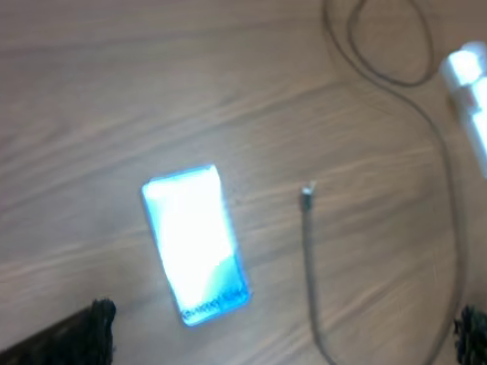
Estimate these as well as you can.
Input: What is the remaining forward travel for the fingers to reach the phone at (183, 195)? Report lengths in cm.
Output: 28.3 cm
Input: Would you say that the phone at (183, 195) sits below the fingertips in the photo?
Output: No
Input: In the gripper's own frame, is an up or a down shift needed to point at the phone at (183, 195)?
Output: Down
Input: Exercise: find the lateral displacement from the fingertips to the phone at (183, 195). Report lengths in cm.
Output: Left: 11.7 cm
